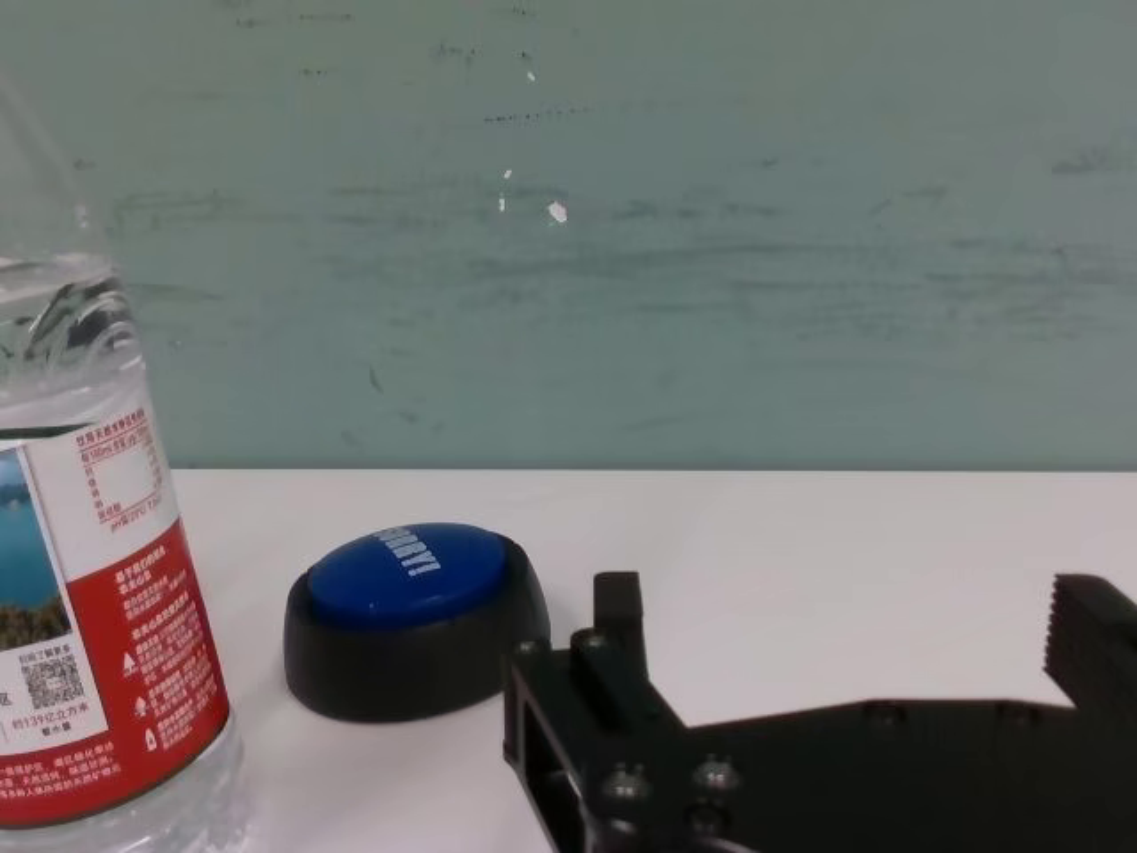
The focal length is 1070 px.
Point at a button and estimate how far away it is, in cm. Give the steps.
Location: (413, 596)
Edges: (285, 638), (544, 605)
Apparent size = √((544 − 285)² + (638 − 605)²) = 261 px
Actual size ≈ 8.3 cm
Distance from the camera = focal length × actual size / apparent size = 1070 × 8.3 / 261 = 34.0 cm
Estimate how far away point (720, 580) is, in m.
0.395
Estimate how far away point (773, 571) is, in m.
0.397
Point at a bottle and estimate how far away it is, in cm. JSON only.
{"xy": [107, 603], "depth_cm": 22.9}
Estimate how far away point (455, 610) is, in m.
0.325
